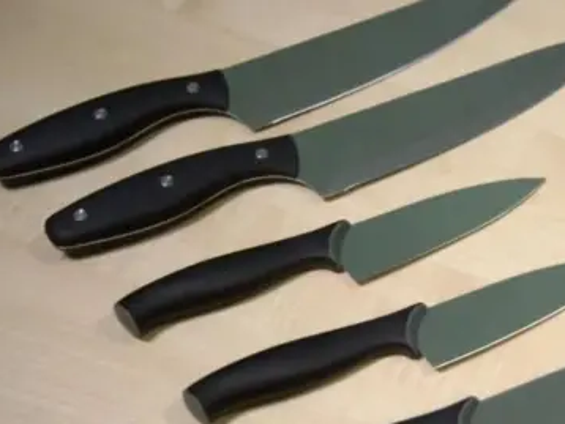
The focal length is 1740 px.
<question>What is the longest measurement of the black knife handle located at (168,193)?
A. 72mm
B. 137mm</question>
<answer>B.</answer>
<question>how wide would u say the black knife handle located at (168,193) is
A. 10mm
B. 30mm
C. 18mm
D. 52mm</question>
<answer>B.</answer>
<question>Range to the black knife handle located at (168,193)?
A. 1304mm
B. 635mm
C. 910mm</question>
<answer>C.</answer>
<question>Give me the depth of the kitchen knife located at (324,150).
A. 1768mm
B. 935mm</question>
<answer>B.</answer>
